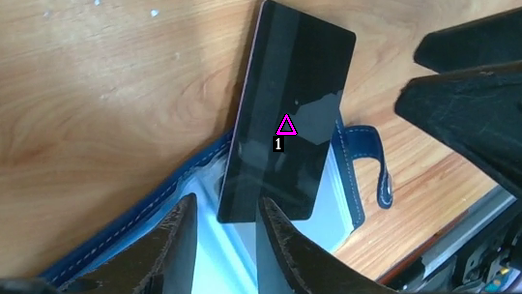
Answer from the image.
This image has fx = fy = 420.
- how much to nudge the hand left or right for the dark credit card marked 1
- Right: 1.0 inches.
